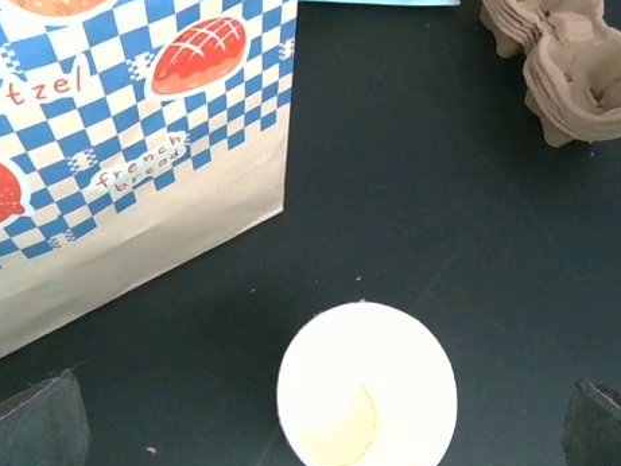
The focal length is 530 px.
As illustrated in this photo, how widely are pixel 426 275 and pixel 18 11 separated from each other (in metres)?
0.316

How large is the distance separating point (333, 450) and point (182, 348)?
11.8 centimetres

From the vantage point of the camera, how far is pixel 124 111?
22.2 cm

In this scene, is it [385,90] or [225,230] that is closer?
[225,230]

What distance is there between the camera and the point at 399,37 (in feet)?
1.685

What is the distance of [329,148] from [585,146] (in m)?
0.249

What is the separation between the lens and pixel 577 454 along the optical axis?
0.090m

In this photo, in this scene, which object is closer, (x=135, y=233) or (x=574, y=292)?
(x=135, y=233)

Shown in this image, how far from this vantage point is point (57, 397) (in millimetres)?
87

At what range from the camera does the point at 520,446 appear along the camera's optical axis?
0.358m

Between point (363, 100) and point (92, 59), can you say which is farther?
point (363, 100)

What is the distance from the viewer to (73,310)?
334 millimetres

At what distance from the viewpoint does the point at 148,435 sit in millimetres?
326

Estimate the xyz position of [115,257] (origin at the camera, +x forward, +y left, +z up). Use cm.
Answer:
(31.0, 11.4, -1.4)

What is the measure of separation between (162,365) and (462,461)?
20.8 cm

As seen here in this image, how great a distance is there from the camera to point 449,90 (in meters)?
0.492

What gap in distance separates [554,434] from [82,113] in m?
0.358

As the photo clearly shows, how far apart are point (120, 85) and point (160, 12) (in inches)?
1.31

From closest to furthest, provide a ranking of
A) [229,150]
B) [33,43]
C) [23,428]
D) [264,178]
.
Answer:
1. [23,428]
2. [33,43]
3. [229,150]
4. [264,178]

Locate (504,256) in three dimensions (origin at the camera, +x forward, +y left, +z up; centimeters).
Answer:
(42.2, -15.7, -1.9)

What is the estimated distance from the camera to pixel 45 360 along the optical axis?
336 mm

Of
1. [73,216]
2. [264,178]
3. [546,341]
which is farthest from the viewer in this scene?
[546,341]

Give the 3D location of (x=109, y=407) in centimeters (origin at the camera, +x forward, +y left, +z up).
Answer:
(33.0, 12.5, -10.8)
